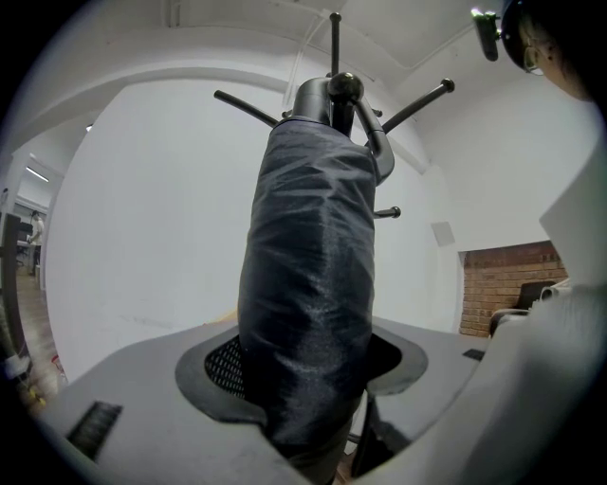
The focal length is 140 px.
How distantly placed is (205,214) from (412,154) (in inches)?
56.56

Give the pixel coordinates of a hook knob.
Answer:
[342,87]

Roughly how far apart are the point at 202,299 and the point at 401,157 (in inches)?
59.15

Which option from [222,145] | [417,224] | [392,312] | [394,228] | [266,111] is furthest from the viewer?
[417,224]

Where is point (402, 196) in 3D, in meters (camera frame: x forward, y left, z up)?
(0.821, -0.660, 0.305)

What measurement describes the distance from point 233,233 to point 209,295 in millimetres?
200

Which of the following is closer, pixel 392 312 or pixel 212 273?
pixel 212 273

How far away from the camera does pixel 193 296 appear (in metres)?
0.341

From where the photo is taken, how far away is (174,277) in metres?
0.329

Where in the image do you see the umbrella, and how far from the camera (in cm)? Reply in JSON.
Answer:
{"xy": [308, 283], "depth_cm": 5.3}

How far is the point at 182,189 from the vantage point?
366 mm

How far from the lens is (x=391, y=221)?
72.4 centimetres

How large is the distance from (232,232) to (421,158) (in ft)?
5.253

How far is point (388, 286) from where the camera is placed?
650mm

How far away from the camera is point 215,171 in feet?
1.359

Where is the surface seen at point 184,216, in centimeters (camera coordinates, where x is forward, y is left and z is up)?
(36.3, 36.8, 7.9)

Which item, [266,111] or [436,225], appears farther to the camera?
[436,225]

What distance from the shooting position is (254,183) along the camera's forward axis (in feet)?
1.512

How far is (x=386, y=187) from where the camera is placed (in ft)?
2.484
